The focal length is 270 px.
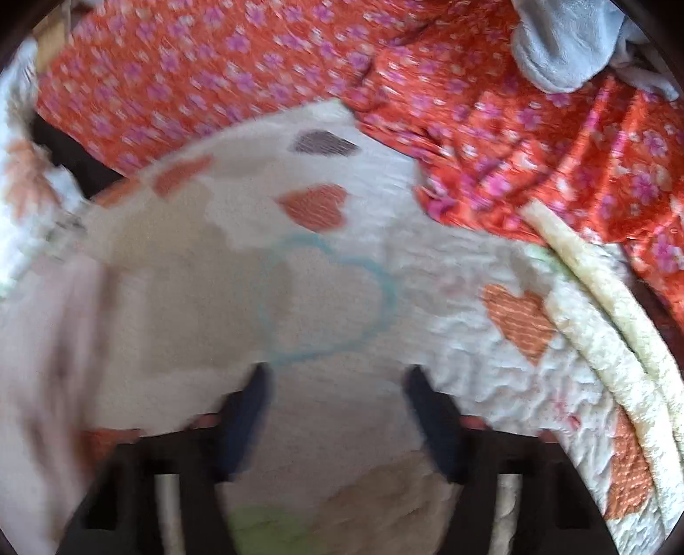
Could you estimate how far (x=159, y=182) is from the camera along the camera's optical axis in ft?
0.83

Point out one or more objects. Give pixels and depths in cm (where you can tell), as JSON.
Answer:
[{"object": "garment", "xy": [42, 346]}, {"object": "quilt", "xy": [473, 390], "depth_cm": 11.9}]

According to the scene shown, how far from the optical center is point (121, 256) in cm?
18.5

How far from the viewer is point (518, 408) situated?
0.351 ft

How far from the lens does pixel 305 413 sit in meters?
0.12

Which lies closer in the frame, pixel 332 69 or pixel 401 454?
pixel 401 454

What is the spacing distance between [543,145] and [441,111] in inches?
5.26

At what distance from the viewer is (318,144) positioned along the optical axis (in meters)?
0.28

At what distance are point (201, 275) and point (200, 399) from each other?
0.09 meters

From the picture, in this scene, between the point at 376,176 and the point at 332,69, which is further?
the point at 332,69

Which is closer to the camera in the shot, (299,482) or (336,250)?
(299,482)

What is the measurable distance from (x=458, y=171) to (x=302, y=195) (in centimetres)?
14.5

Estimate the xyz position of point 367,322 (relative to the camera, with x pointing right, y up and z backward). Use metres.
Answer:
(0.014, -0.025, -0.149)

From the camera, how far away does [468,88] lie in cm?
27.2

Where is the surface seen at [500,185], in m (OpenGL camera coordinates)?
(0.149, 0.089, -0.214)

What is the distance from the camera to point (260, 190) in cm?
22.6

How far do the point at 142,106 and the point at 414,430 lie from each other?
510mm

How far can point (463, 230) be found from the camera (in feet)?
0.64
